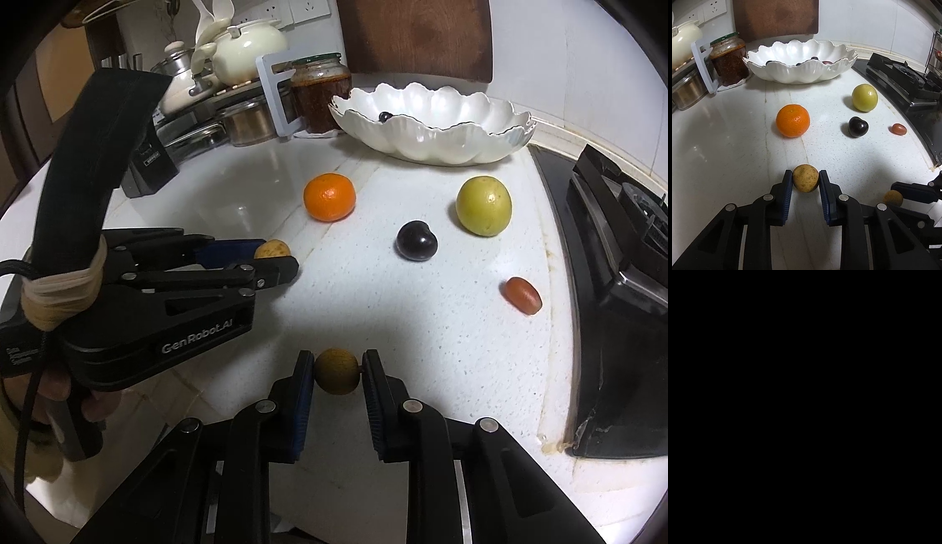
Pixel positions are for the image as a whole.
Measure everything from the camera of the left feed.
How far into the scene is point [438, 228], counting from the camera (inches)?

7.7 inches.

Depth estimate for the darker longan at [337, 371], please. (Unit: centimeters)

10.8 centimeters.

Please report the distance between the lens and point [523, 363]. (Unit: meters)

0.117 meters.

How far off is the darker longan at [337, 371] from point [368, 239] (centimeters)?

12.0 centimeters.

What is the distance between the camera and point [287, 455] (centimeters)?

6.1 centimeters.

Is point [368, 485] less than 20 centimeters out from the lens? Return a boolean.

True

